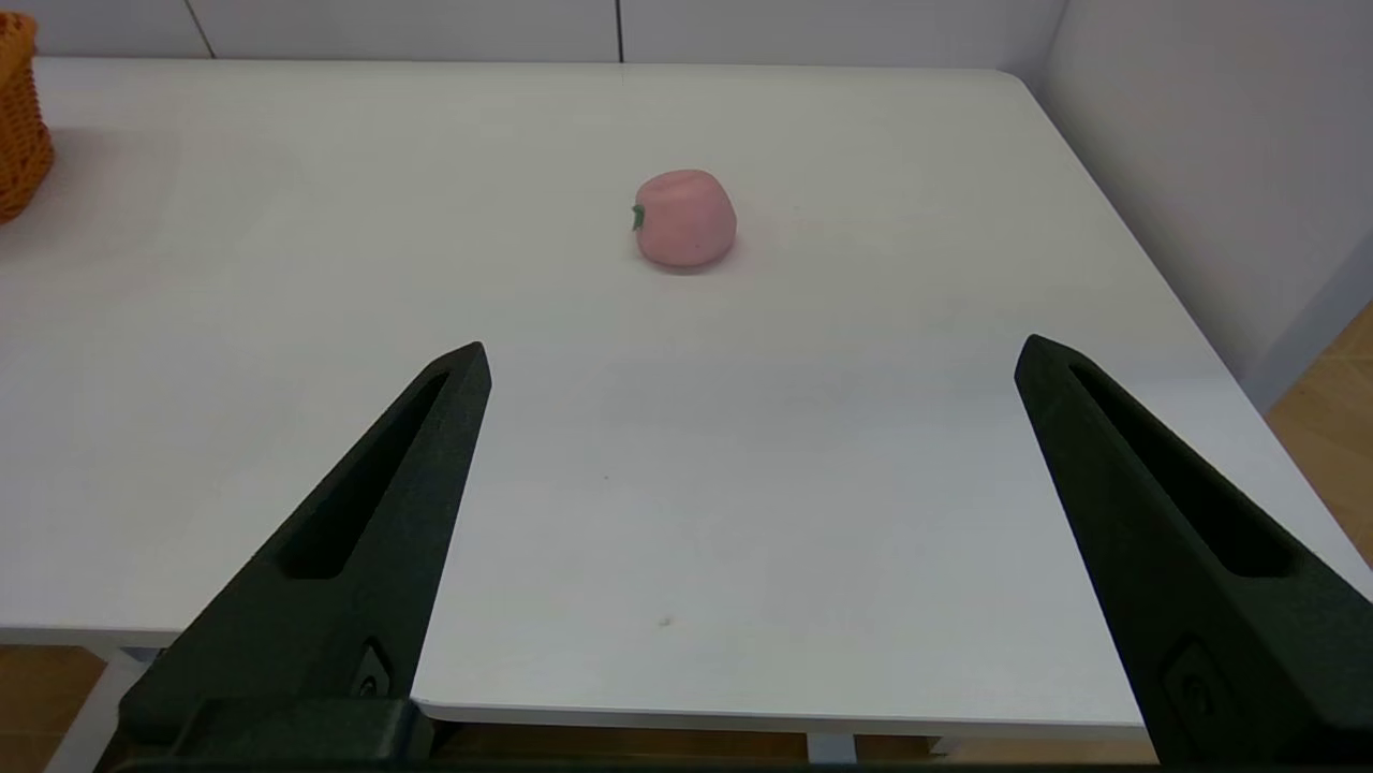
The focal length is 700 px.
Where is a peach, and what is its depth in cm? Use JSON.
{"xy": [683, 219], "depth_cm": 39.8}
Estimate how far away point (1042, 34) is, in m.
0.611
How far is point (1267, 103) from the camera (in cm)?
36.5
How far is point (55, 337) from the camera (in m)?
0.372
